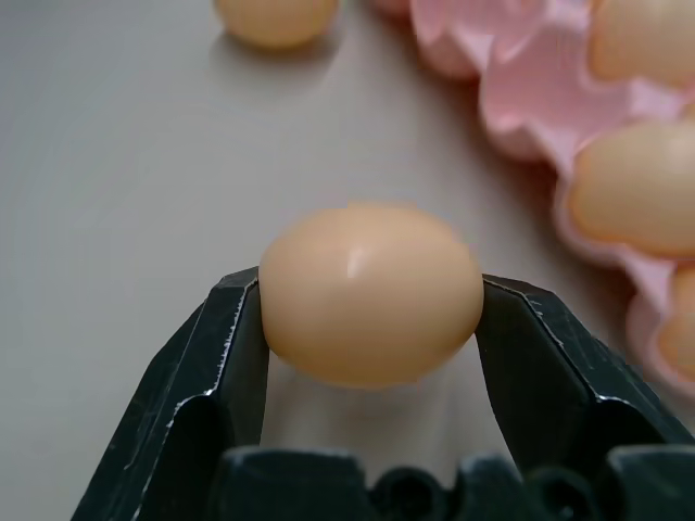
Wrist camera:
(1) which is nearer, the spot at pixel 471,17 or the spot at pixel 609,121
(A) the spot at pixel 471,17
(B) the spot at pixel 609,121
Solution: B
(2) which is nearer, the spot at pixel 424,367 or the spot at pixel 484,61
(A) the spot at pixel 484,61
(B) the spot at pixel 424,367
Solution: B
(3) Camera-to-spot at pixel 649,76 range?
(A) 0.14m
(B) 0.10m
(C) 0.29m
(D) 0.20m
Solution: A
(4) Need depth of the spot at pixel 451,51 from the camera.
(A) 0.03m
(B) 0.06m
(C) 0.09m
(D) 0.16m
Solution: D
